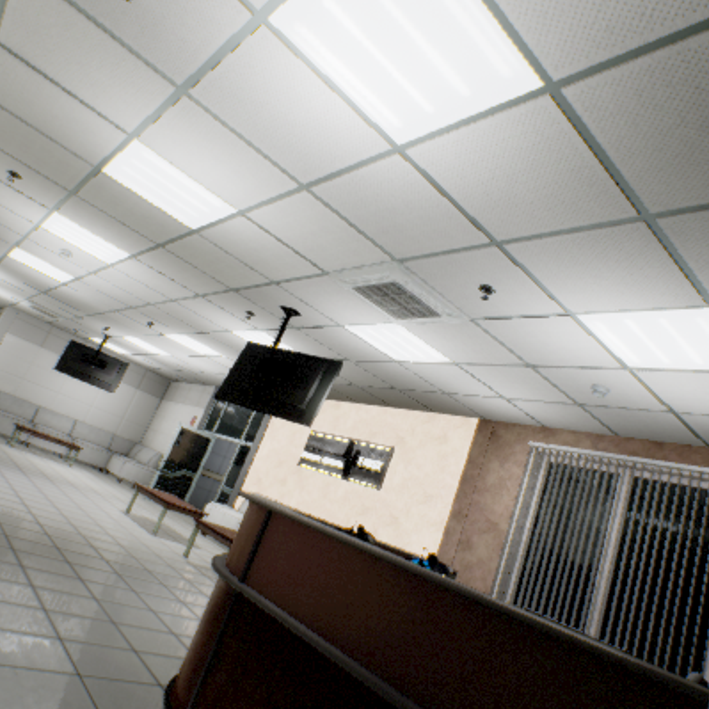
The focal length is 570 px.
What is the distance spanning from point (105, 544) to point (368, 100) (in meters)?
6.14

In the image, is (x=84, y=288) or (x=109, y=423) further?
(x=109, y=423)

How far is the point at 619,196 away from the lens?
2.95m

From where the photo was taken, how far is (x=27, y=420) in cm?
1598

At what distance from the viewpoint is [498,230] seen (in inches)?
144

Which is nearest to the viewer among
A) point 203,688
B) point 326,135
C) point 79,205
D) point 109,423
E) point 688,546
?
point 203,688

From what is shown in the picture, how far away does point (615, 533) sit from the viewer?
6.48 metres

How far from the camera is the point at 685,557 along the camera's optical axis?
18.7 feet

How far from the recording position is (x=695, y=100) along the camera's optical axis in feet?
7.43

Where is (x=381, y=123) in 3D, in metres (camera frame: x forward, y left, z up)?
(3.11, -0.15, 1.28)

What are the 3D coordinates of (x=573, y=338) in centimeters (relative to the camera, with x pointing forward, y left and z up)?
(475, -185, 14)

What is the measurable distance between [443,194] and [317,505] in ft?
25.9

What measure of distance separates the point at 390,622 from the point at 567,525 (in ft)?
17.9

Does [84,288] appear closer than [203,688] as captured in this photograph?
No

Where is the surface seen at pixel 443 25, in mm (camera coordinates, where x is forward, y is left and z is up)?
(2376, -380, 1399)

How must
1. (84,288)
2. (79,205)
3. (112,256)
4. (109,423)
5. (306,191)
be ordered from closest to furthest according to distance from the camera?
(306,191)
(79,205)
(112,256)
(84,288)
(109,423)

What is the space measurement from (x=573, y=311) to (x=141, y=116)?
346 centimetres

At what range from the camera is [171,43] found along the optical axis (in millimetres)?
3128

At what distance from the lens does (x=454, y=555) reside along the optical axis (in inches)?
306

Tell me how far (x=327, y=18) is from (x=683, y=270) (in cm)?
247

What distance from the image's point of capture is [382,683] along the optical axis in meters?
2.15

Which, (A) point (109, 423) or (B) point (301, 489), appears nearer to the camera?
(B) point (301, 489)

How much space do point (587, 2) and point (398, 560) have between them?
2.24 meters
